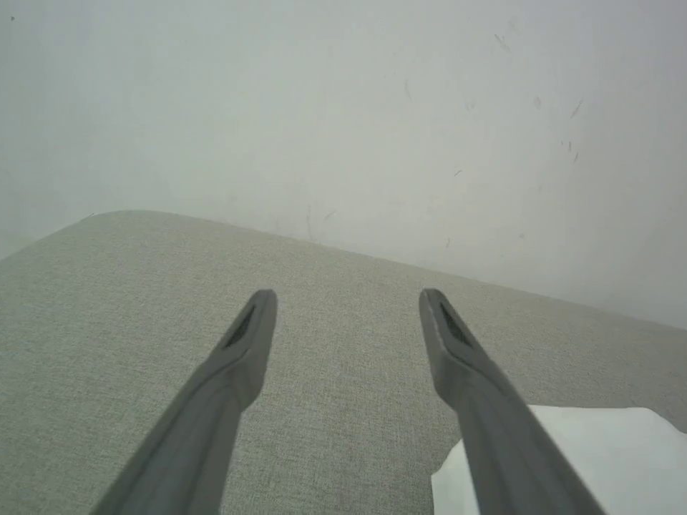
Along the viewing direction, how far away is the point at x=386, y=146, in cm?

58.4 cm

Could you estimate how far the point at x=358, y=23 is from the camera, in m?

0.506 m

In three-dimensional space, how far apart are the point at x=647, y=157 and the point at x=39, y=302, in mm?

825 mm

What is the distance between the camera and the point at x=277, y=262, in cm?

43.6 cm

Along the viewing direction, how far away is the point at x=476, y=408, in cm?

6.9 cm

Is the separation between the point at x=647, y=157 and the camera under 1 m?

yes

